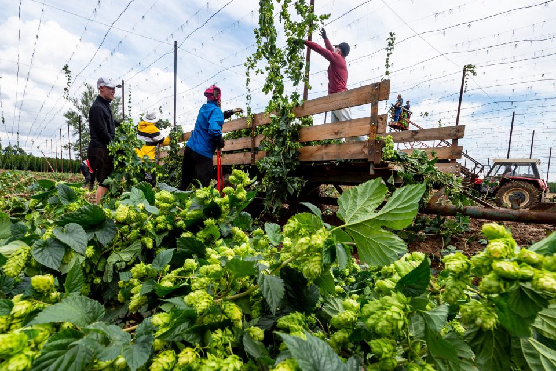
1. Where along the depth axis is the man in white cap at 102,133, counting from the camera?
About 431.1 cm from the camera.
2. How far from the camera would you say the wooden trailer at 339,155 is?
Approximately 367.9 cm.
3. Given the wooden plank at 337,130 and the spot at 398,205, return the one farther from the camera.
It's the wooden plank at 337,130.
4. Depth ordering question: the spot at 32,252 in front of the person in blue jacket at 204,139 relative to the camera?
yep
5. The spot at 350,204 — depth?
The depth is 126.7 cm.
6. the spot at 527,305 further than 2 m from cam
nope
